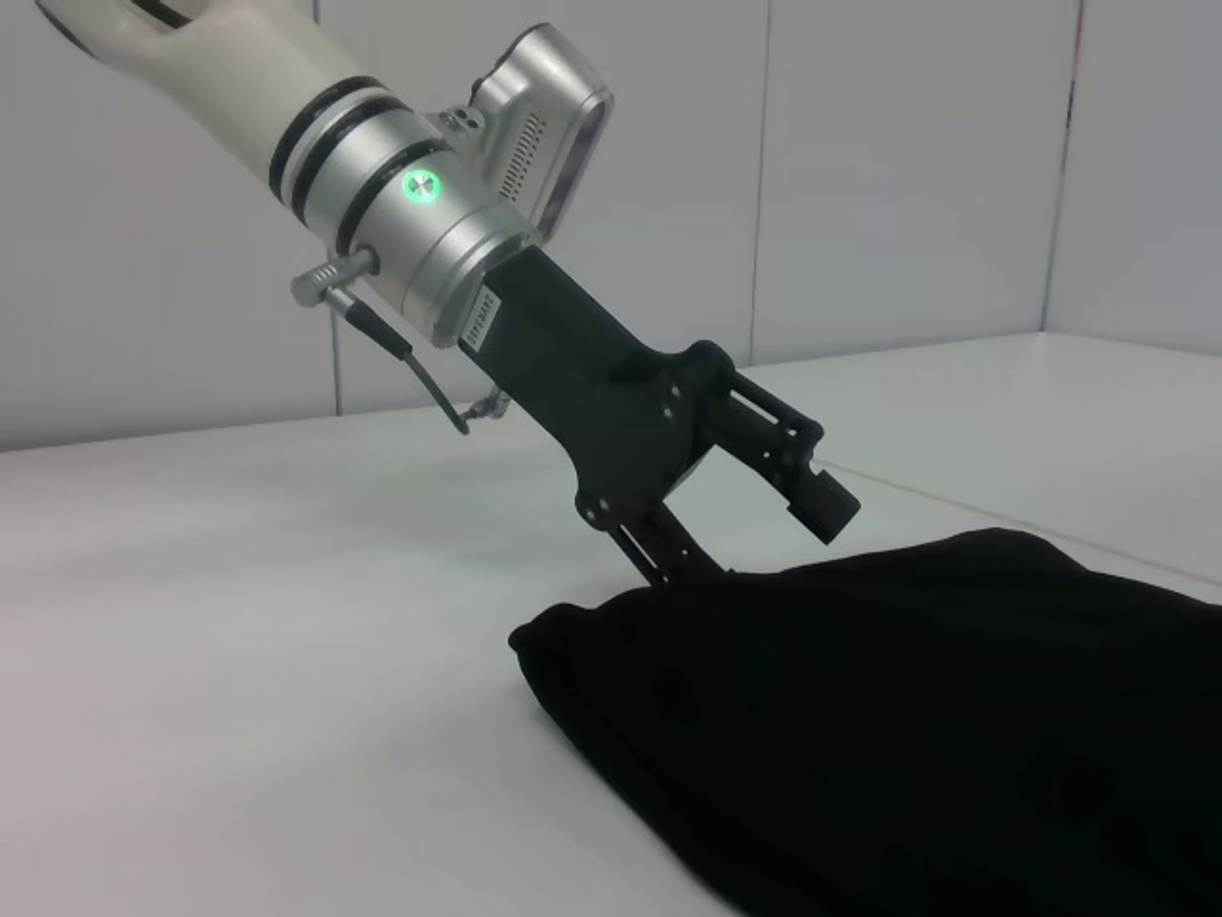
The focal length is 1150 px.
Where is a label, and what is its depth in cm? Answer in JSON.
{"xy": [485, 310], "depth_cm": 41.9}
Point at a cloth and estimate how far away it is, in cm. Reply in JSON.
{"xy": [969, 725], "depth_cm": 36.6}
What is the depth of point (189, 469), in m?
0.667
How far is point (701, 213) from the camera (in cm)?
95.7
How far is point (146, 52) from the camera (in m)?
0.423
